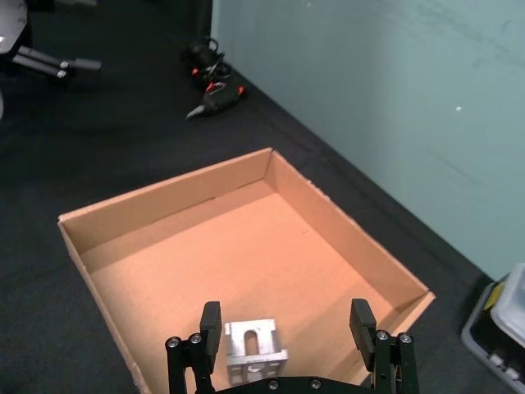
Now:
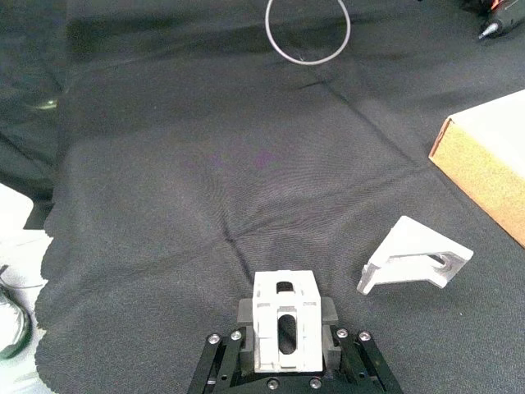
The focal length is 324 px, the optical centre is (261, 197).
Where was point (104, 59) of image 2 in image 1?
out of view
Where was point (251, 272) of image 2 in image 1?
out of view
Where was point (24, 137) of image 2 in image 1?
out of view
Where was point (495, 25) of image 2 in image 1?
[202, 107]
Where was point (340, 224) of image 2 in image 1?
out of view
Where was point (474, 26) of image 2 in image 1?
[193, 104]
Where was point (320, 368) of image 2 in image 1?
out of view
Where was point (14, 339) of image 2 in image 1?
out of view
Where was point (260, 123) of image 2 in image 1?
out of view
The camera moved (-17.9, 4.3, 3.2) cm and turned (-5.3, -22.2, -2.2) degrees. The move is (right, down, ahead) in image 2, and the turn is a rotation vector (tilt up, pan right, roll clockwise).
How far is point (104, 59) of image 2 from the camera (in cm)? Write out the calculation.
Same point in image 1: out of view, so can't triangulate
Depth ≈ 35.6 cm
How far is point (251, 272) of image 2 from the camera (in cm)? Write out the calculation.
Same point in image 1: out of view, so can't triangulate
Depth ≈ 20.1 cm
